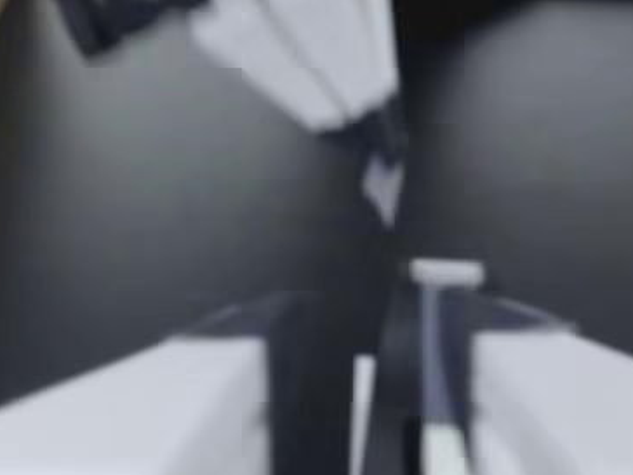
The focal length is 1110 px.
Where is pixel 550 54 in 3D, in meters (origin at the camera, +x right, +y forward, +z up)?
(0.131, 0.617, 0.103)

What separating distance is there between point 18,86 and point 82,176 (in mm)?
88

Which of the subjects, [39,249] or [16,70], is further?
[16,70]

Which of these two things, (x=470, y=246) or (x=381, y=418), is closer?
(x=381, y=418)

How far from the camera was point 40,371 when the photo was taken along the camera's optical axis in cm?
44.3

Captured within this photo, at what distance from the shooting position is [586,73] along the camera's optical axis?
0.602 metres

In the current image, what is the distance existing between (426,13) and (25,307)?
30.6 centimetres

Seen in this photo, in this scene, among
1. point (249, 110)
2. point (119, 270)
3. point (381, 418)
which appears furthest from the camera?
point (249, 110)

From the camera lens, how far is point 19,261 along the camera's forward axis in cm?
49.1

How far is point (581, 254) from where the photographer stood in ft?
1.611

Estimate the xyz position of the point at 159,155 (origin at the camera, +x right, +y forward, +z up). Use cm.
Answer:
(-7.6, 54.7, 4.0)

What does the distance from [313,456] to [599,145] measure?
24.0 cm

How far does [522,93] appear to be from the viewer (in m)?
0.588

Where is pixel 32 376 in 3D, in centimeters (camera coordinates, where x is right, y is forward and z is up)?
(-11.1, 44.0, -5.4)

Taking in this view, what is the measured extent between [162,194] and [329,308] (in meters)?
0.109

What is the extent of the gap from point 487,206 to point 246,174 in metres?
0.116

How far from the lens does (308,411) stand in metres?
0.425

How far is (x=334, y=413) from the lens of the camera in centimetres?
42.4

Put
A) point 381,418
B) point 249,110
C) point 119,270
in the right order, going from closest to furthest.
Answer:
point 381,418
point 119,270
point 249,110

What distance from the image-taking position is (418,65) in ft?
1.996

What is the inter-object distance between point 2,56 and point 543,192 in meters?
0.301

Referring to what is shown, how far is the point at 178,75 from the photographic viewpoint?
600 mm
